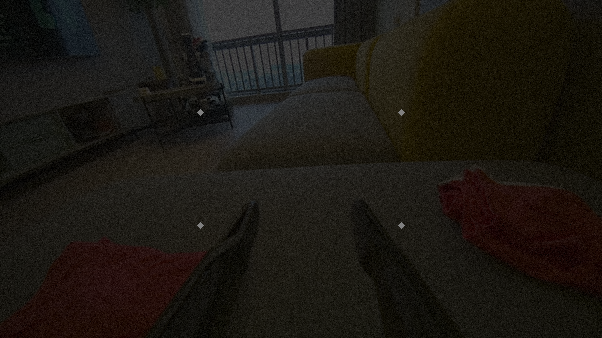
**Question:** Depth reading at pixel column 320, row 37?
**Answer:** 354.5 cm.

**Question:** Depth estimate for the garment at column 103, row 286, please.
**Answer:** 20.9 cm.

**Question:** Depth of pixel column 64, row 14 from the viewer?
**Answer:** 199.0 cm.

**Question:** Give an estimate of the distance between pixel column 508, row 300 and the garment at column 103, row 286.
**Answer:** 36.6 cm.

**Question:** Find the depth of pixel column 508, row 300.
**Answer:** 19.6 cm.

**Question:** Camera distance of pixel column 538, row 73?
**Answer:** 45.9 cm.

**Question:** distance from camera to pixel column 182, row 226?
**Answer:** 34.0 cm.

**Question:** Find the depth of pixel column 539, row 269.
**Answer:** 20.4 cm.

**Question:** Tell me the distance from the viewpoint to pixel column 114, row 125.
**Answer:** 226.8 cm.

